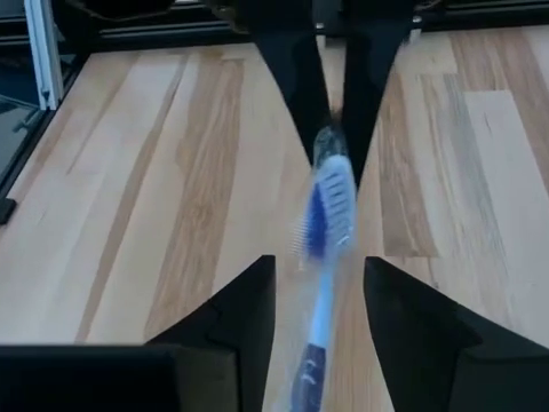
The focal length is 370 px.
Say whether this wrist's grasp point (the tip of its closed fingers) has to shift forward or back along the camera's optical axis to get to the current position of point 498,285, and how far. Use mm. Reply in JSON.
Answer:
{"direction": "forward", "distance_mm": 148}

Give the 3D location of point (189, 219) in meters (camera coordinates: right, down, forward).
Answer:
(-0.074, 0.012, 0.327)

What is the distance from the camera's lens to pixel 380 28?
9.8cm

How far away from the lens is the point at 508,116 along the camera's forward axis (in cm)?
34.0

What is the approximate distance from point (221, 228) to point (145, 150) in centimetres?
13.3

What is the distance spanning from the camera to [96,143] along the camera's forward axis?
40.0 centimetres

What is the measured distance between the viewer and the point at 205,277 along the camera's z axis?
294mm

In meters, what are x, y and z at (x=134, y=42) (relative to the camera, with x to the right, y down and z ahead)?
(-0.182, -0.212, 0.487)

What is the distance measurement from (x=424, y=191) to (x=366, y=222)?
2.29 inches

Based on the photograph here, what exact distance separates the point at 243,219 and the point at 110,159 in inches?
6.52

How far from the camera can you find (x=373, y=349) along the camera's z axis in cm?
24.6

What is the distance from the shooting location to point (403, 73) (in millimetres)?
393

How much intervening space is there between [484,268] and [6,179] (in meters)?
0.456

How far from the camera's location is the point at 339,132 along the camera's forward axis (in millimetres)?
108

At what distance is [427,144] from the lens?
1.101 ft

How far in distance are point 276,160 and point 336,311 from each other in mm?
153

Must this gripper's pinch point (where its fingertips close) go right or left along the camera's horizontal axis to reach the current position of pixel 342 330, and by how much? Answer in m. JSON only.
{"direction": "right", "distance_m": 0.034}

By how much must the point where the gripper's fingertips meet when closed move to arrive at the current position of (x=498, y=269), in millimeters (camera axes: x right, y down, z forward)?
(149, 27, 154)

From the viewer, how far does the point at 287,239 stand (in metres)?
0.302

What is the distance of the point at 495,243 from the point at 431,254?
0.049 m

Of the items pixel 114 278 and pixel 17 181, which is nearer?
pixel 114 278

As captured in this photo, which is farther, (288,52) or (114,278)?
(114,278)

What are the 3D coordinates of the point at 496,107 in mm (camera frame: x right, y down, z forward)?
(214, -95, 349)

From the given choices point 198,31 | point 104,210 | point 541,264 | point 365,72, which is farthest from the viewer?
point 198,31

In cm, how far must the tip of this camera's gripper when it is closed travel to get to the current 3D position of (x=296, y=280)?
17.7

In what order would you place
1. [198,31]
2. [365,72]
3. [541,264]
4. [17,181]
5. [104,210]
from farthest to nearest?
[198,31] > [17,181] > [104,210] > [541,264] > [365,72]

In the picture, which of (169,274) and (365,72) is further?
(169,274)
